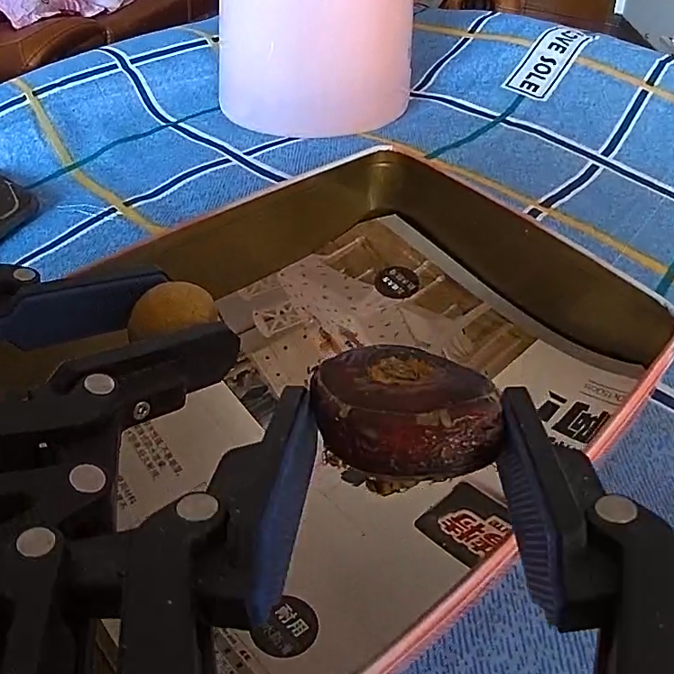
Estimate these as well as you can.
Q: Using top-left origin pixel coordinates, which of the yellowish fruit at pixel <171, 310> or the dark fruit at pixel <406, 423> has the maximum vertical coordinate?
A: The dark fruit
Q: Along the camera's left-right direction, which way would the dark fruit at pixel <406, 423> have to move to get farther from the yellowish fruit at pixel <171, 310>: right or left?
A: Right
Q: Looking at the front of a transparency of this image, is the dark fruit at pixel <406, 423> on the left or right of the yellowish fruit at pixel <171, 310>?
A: Right
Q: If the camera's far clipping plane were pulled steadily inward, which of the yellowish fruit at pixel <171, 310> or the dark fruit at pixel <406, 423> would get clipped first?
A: The yellowish fruit
